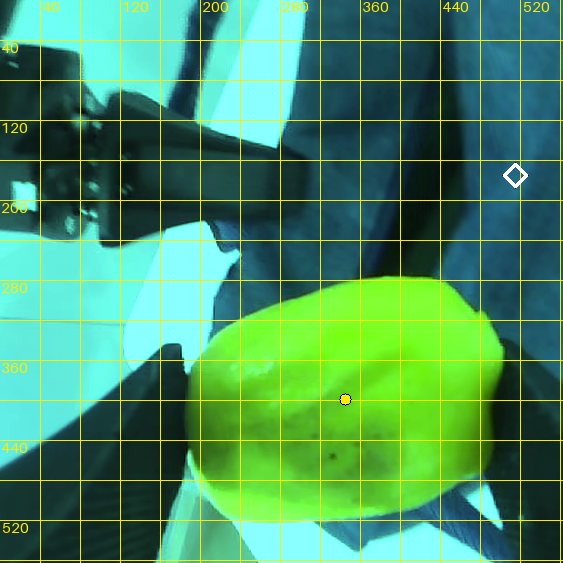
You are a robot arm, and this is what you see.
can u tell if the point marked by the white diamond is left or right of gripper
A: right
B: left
A
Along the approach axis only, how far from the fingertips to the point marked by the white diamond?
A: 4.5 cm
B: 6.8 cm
B
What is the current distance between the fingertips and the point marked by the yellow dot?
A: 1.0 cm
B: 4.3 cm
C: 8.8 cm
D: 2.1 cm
D
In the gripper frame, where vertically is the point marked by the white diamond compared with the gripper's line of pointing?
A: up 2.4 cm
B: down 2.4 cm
A
